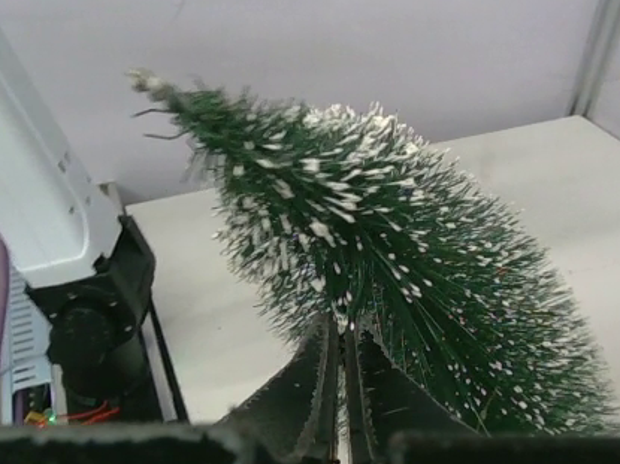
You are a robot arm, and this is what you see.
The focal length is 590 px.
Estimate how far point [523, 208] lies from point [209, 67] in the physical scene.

415 mm or so.

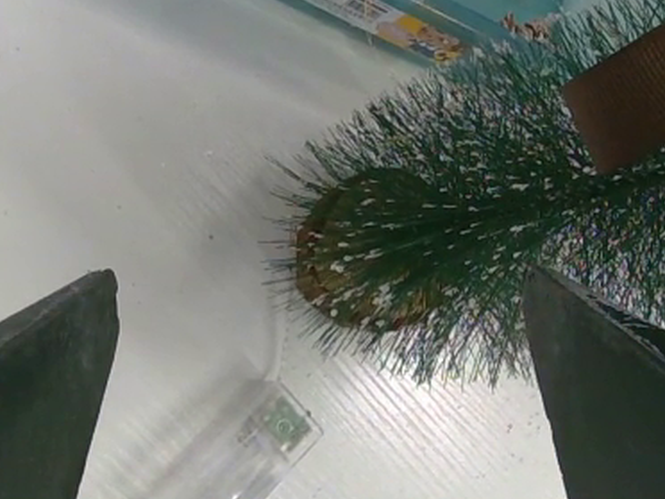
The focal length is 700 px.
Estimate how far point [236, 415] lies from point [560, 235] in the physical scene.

171 mm or so.

